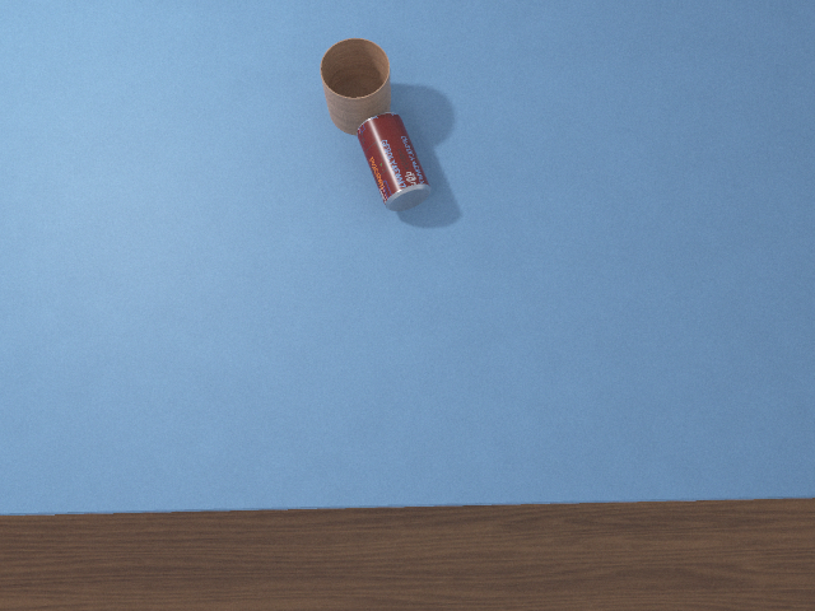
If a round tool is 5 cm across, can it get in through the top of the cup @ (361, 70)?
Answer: yes
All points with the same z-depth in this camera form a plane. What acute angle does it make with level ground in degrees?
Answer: 16
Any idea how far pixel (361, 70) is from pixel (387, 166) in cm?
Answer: 18
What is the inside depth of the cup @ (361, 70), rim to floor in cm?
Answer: 9
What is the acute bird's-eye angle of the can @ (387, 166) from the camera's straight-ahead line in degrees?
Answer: 20
